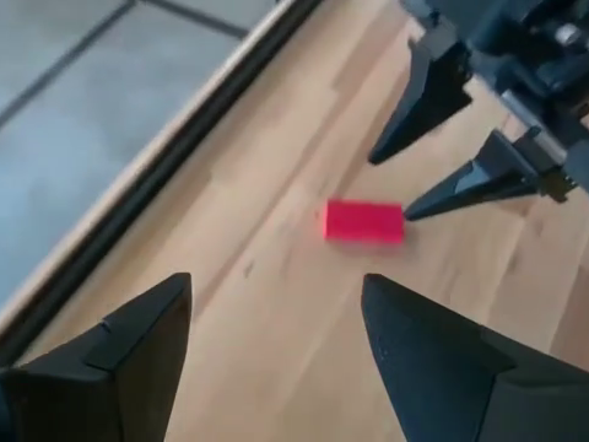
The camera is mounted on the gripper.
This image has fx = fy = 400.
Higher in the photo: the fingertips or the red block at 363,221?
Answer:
the red block at 363,221
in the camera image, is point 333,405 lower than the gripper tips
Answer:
yes
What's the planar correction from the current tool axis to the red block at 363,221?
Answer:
82 mm right, 51 mm down
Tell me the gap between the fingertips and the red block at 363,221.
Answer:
225 mm
